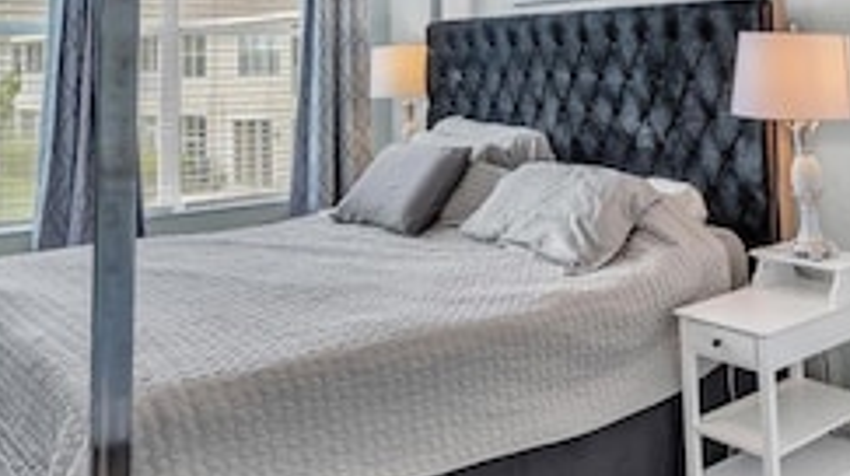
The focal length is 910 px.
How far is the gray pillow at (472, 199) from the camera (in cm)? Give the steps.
Endpoints: (493, 163), (438, 228)
Real size ≈ 32.1 cm
Size in the image = √((493 - 438)² + (228 - 163)²) = 85 px
Distance from the camera = focal length · real size / size in the image = 910 · 32.1 / 85 = 343.7 cm
